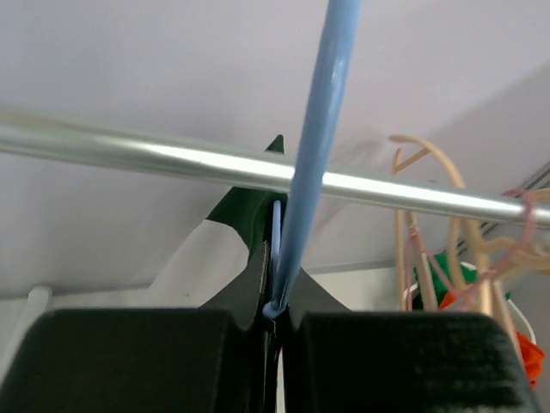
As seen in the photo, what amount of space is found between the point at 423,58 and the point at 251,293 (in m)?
0.447

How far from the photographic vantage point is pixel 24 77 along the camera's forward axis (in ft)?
1.006

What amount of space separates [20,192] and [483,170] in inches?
31.58

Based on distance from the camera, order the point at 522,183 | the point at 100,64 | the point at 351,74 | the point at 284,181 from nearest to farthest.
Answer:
1. the point at 284,181
2. the point at 100,64
3. the point at 351,74
4. the point at 522,183

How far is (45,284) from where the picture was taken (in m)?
0.554

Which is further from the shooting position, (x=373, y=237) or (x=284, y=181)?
(x=373, y=237)

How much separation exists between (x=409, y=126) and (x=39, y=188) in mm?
518

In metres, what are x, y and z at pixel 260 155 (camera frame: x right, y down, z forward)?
(-0.009, -0.027, 0.168)

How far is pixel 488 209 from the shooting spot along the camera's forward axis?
8.69 inches

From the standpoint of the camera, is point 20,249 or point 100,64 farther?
point 20,249

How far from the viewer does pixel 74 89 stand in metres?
0.327

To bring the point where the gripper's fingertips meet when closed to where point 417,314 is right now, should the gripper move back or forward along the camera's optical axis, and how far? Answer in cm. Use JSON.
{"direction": "back", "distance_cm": 11.5}

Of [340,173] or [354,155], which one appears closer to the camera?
[340,173]

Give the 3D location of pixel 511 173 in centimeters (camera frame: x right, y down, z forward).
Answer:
(52.5, -8.0, 74.6)

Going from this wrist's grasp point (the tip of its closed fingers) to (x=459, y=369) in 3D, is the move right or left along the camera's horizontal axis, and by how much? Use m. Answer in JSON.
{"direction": "right", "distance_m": 0.019}

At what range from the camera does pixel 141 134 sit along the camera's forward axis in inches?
5.70

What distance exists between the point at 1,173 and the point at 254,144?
29.5 cm

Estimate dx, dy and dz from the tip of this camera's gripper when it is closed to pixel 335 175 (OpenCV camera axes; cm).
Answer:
(3.3, -3.6, 3.0)

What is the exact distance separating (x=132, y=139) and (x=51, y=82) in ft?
0.817

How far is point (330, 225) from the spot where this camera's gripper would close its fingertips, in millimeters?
544

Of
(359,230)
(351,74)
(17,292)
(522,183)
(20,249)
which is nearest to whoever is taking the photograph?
(351,74)

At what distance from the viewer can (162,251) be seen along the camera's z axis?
0.578 metres

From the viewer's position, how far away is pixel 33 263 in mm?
506

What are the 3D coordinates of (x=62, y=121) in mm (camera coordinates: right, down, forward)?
(-88, -35, 135)

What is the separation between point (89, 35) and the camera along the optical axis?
297mm

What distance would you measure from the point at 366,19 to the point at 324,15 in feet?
0.173

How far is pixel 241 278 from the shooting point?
0.103 m
